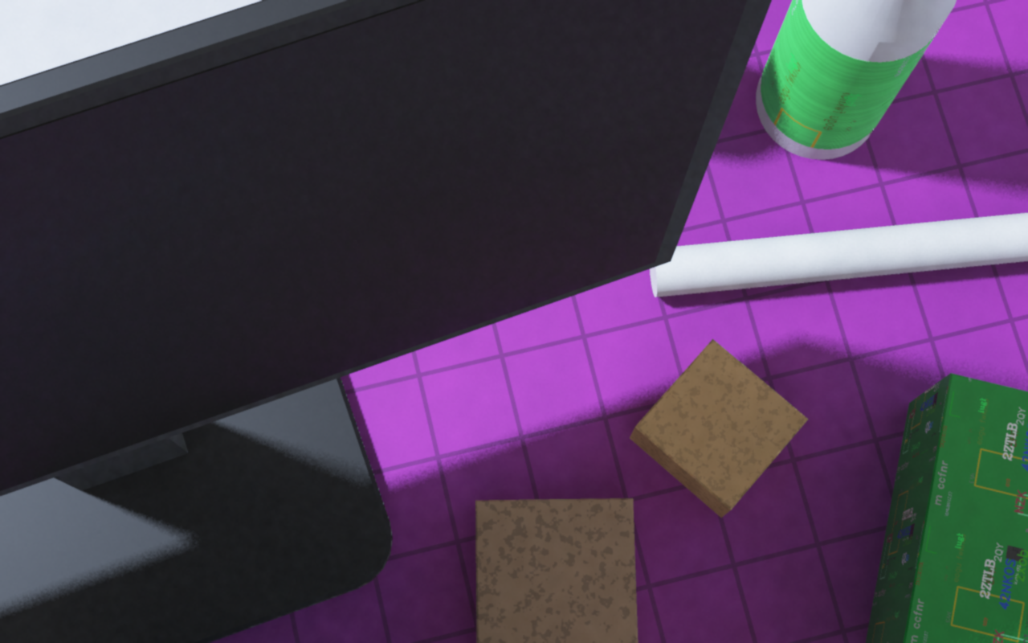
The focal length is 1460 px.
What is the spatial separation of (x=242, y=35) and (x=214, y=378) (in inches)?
10.63

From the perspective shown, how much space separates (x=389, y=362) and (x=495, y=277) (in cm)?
17.8

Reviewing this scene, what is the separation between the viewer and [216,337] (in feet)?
1.725

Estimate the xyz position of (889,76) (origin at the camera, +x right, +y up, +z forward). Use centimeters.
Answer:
(17.3, 11.3, 67.5)

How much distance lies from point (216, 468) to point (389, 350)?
0.144 meters

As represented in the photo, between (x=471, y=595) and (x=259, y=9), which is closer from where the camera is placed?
(x=259, y=9)

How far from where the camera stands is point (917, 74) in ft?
2.585

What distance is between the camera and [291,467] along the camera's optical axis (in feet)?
2.371

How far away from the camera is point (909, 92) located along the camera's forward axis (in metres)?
0.785

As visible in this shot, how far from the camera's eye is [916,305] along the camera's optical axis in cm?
75.6

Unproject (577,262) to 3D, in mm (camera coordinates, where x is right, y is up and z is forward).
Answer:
(26, 24, 604)

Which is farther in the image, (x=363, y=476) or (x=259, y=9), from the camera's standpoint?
(x=363, y=476)

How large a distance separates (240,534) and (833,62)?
360 mm

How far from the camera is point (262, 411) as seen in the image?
0.729m

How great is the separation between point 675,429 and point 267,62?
0.406 m

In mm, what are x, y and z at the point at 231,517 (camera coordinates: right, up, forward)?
(-138, -96, 716)

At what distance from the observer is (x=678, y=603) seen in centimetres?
71.8

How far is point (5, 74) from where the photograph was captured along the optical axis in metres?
1.663

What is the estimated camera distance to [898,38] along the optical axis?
0.635 meters

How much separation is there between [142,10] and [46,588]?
1110 millimetres
